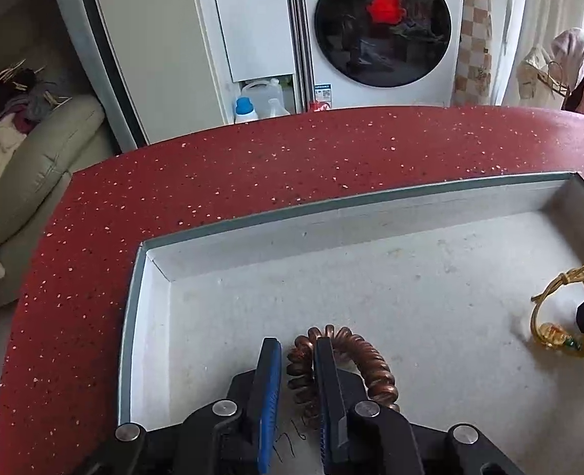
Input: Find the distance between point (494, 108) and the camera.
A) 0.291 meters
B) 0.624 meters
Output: A
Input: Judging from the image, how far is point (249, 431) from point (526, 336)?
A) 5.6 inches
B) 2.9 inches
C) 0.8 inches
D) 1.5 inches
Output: A
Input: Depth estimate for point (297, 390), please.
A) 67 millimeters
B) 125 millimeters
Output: B
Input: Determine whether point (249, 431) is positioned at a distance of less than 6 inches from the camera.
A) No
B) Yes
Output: B
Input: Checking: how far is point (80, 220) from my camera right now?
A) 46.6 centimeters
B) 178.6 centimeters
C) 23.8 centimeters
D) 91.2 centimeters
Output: C
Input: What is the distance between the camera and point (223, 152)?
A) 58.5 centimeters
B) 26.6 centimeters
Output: B
